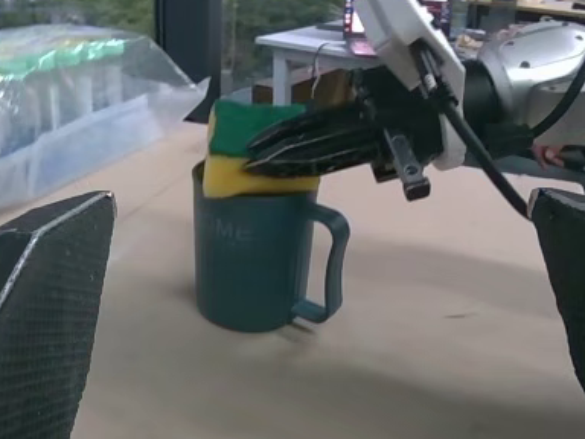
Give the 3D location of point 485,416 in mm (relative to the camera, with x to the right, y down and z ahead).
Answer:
(99, 101, 320)

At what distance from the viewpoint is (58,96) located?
528 mm

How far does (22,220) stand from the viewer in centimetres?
7.7

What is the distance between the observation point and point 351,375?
343 millimetres

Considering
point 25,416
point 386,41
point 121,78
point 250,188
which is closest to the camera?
point 25,416

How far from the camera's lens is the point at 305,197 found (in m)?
0.336

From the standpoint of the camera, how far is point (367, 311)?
0.400 meters

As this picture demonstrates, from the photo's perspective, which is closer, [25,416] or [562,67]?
[25,416]

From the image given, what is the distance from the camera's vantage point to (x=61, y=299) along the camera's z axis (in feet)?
0.254

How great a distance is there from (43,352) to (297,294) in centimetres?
30.5

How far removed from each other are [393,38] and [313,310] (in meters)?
0.181

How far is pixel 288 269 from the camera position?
0.359 metres

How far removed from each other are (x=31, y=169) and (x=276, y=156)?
0.278 metres

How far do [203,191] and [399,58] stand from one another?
0.133 m

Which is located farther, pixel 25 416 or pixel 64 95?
pixel 64 95

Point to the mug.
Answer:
(256, 250)

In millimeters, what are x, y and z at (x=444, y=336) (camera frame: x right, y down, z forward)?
(93, 71, 380)

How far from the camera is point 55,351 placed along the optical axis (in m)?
0.075
